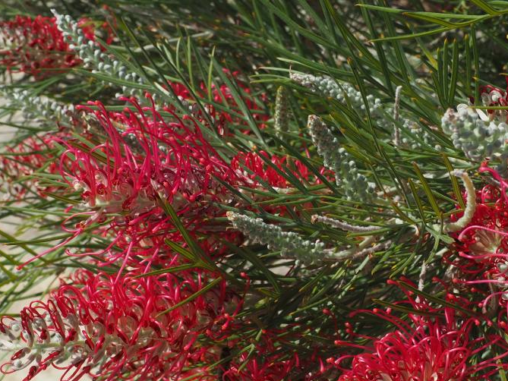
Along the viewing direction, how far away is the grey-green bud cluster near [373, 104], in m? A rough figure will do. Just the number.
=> 0.70
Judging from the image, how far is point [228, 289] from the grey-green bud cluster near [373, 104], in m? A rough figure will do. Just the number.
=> 0.15
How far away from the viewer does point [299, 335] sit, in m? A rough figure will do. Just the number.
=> 0.71
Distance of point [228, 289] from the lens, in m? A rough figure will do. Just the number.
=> 0.69
